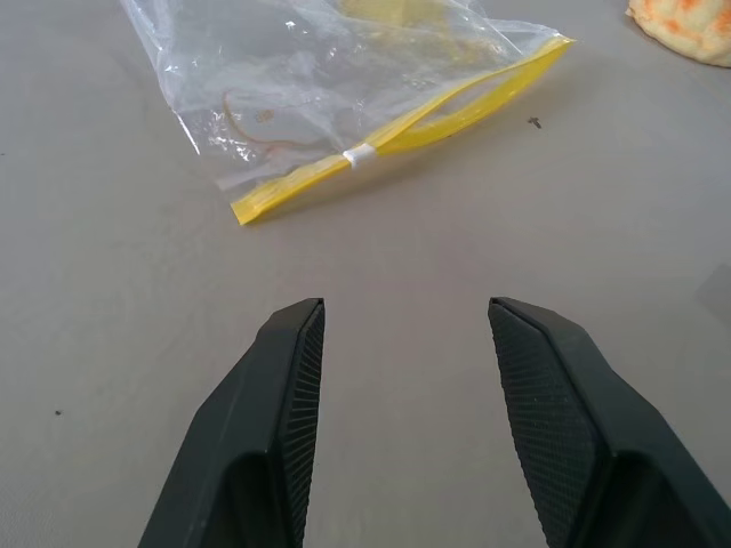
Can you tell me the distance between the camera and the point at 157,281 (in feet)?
0.493

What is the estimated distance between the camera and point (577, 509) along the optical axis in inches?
2.50

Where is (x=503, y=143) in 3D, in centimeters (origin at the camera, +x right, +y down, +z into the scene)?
(6.3, -6.2, 21.2)

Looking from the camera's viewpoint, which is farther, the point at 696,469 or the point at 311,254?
the point at 311,254

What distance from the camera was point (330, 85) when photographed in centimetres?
20.7

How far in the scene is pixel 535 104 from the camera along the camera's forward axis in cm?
23.1

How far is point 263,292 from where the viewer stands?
0.152 m

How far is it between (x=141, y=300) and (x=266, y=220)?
0.051 m

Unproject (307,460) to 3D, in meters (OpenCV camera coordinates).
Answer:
(-0.010, 0.030, 0.076)

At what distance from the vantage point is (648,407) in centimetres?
6.2

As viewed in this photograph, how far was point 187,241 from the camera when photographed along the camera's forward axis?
161mm

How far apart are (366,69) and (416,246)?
0.098 m

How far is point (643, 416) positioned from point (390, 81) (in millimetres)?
188

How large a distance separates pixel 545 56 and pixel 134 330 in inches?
8.66

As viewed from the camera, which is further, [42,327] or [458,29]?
[458,29]

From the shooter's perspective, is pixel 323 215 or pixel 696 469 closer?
pixel 696 469

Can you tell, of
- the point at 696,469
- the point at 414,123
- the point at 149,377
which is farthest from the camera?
the point at 414,123

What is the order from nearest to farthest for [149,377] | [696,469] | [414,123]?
[696,469], [149,377], [414,123]

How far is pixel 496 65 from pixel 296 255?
14.8 centimetres

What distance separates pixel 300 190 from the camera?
0.167m

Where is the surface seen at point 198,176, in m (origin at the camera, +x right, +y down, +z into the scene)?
(-0.065, -0.039, 0.176)

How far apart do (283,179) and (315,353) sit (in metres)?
0.101

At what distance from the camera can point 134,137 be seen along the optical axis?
0.184m
